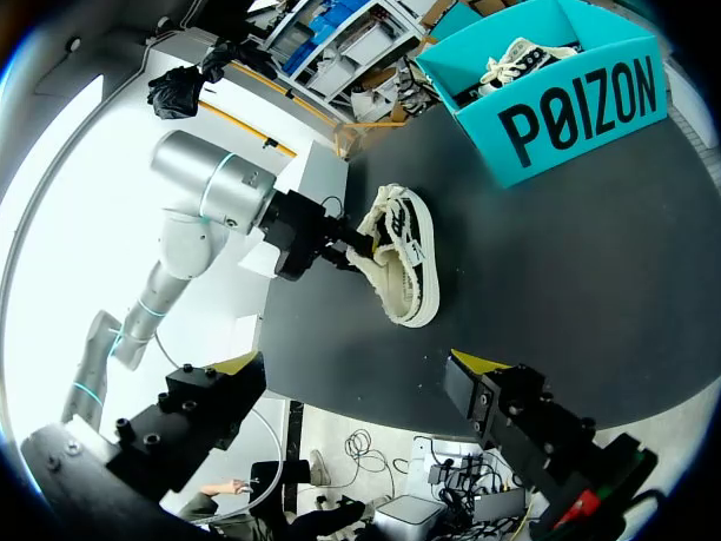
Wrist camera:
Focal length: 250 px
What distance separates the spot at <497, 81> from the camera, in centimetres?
29.4 cm
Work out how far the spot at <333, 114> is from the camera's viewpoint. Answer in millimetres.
2223 mm
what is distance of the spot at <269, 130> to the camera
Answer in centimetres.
202.9 cm
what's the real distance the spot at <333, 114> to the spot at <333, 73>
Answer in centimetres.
55.4 cm
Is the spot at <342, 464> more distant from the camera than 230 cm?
no
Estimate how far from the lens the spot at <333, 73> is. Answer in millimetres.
1683 mm
